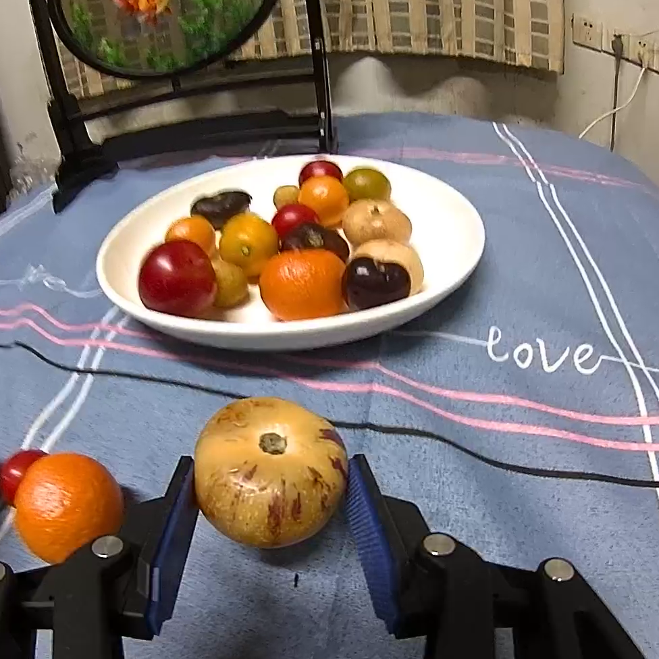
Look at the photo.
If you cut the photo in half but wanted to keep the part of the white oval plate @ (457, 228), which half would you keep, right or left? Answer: right
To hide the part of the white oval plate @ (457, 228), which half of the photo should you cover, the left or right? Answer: right
